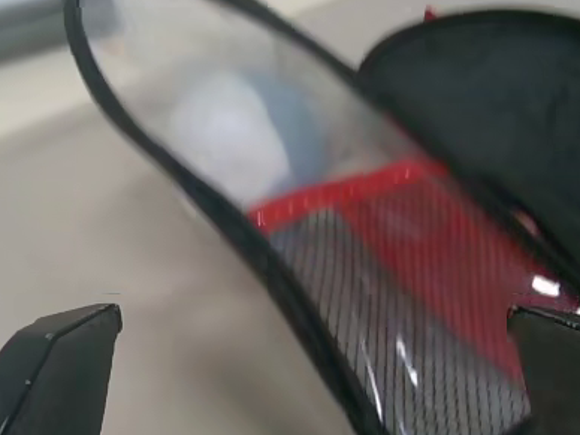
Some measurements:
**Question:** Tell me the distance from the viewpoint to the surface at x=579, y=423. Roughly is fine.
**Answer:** Approx. 8 cm.

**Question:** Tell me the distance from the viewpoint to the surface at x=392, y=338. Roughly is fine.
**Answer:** Approx. 20 cm.

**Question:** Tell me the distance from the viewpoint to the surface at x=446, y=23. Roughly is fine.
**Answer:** Approx. 41 cm.

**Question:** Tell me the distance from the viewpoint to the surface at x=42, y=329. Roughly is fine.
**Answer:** Approx. 8 cm.

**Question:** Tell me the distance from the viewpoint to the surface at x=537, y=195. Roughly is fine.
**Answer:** Approx. 27 cm.

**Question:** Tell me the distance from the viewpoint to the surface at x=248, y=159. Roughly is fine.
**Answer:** Approx. 23 cm.

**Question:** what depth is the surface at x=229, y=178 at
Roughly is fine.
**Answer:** Approx. 22 cm.

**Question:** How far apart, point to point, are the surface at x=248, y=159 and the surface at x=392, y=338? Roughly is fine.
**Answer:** Approx. 9 cm.

